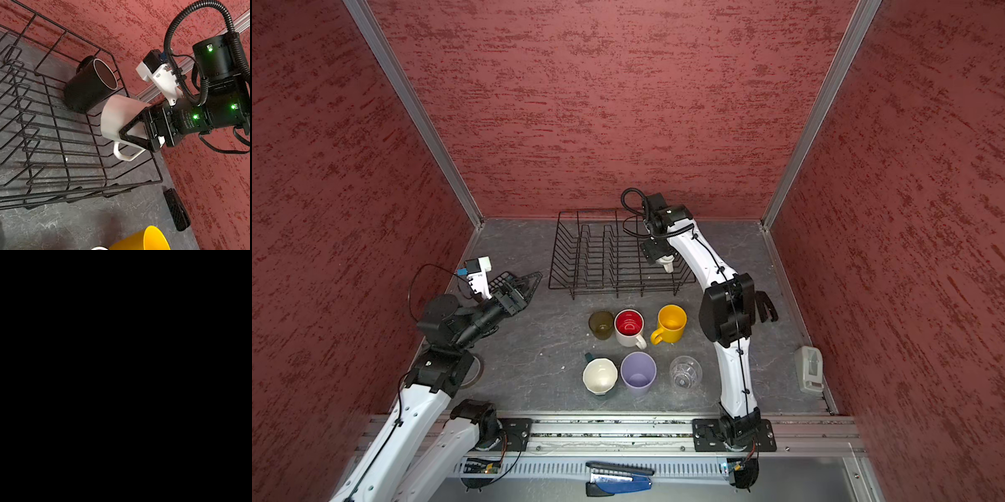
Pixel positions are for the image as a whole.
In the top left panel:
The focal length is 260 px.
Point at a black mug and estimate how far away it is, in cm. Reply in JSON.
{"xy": [89, 90], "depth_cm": 56.4}
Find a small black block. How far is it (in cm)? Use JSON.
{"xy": [178, 209], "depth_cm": 72.7}
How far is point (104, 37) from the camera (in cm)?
74.2
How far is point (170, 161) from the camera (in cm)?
94.6
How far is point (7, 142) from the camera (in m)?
0.402
